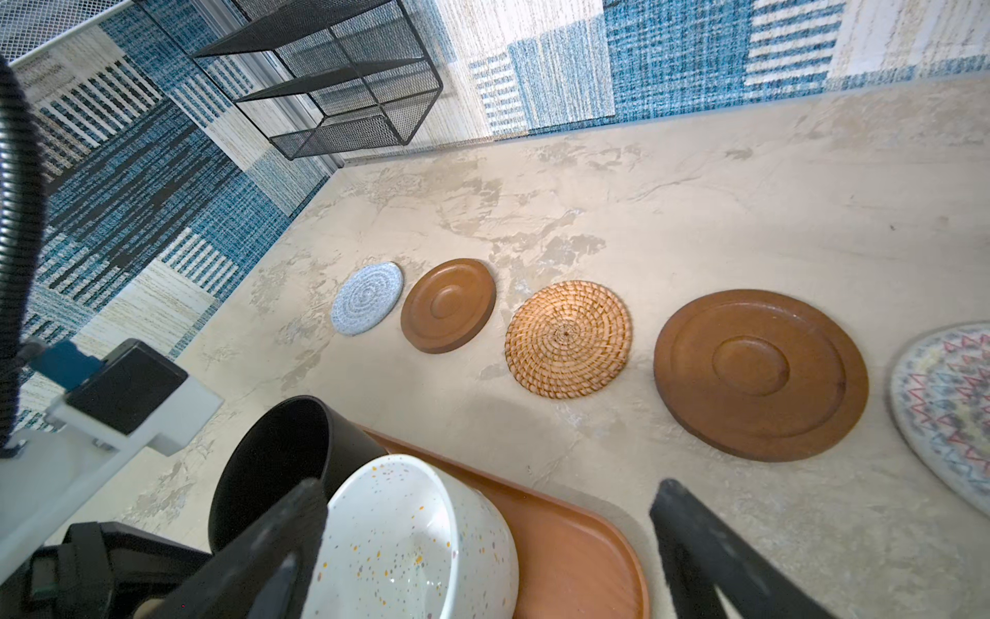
Please estimate the fingertips' distance from the brown wooden coaster at (758, 366). Answer in a sentence. The brown wooden coaster at (758, 366) lies roughly 8.5 inches from the fingertips.
Please estimate the fingertips' distance from the tray at (582, 576). Answer in a sentence. The tray at (582, 576) lies roughly 6.1 inches from the fingertips.
Please estimate the fingertips' distance from the black cup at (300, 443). Answer in a sentence. The black cup lies roughly 8.7 inches from the fingertips.
Please estimate the fingertips' distance from the blue-grey coaster at (369, 293). Answer in a sentence. The blue-grey coaster at (369, 293) lies roughly 15.1 inches from the fingertips.
